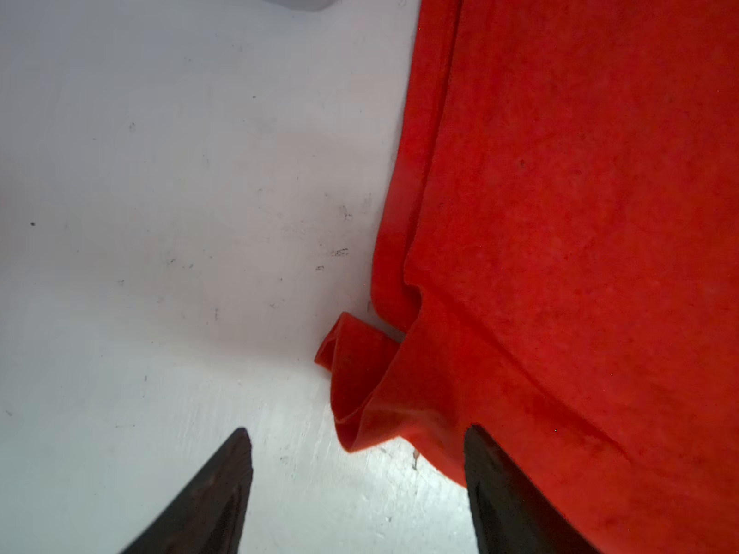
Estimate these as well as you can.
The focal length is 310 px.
[request] At what distance from the camera does pixel (110,409) appear? Give it in m. Round it. Use a full sentence.
[reply] The depth of pixel (110,409) is 0.14 metres.
[request] What's the distance between pixel (97,217) and pixel (331,414)? Give it in m. Round it. Use a full sentence.
[reply] The distance separating pixel (97,217) and pixel (331,414) is roughly 0.14 metres.
[request] Estimate how far from the lens pixel (23,108) is. Give it in m. Round it. Use a full sentence.
[reply] Looking through the camera, pixel (23,108) is about 0.14 metres away.
[request] What's the distance from my viewpoint to pixel (331,414)? Give it in m. Round it. Use a full sentence.
[reply] In this image, the depth of pixel (331,414) is roughly 0.14 metres.
